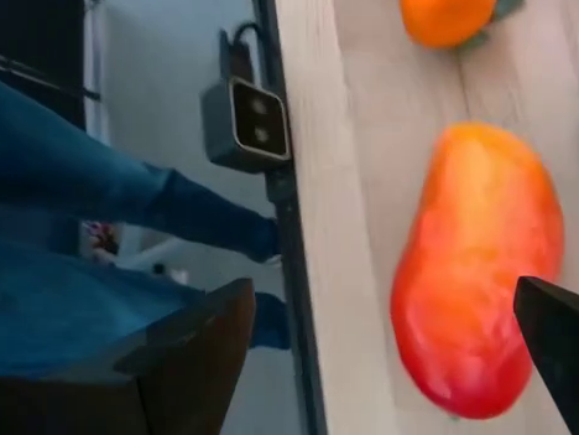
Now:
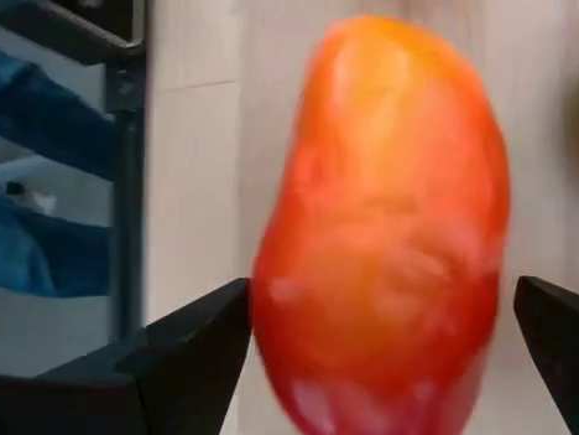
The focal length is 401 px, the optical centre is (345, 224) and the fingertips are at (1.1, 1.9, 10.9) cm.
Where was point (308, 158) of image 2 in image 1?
[429, 226]
